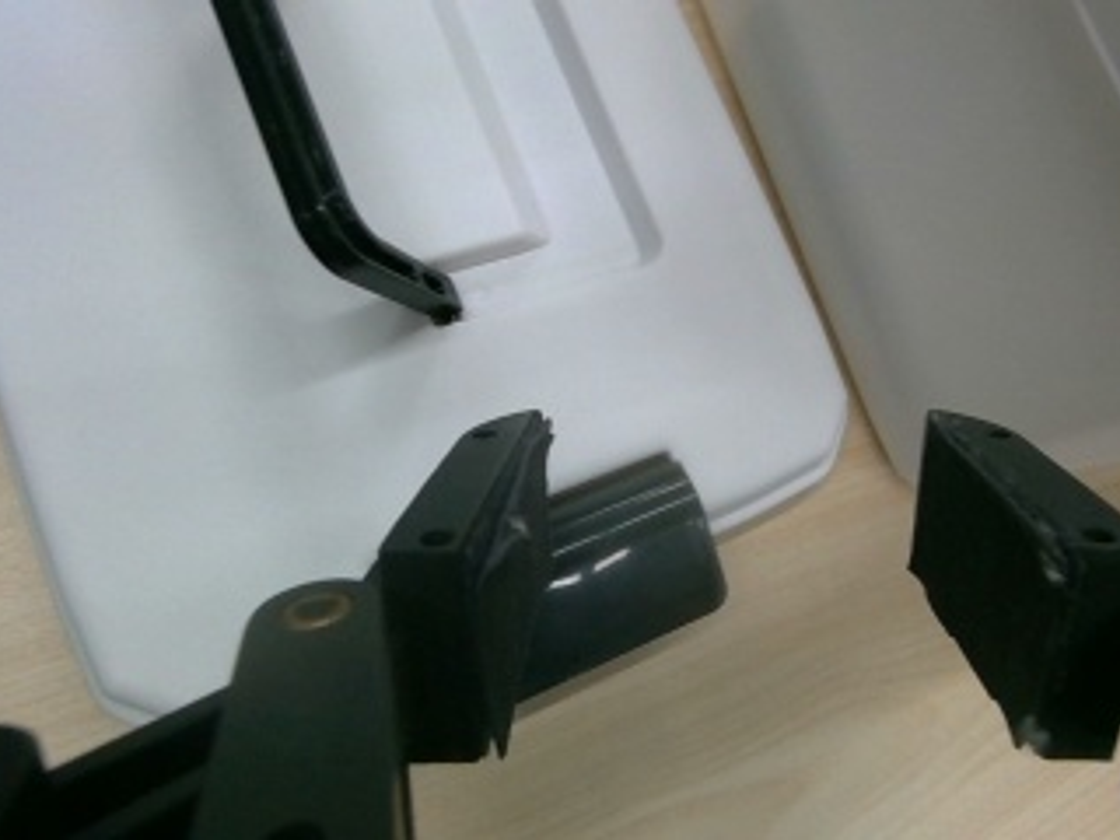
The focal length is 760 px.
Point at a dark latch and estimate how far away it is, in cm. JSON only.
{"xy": [631, 565], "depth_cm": 16.0}
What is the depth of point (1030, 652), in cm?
7.5
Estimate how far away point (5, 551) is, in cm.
16.5
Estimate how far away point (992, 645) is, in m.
0.083
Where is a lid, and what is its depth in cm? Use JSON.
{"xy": [274, 351], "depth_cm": 15.8}
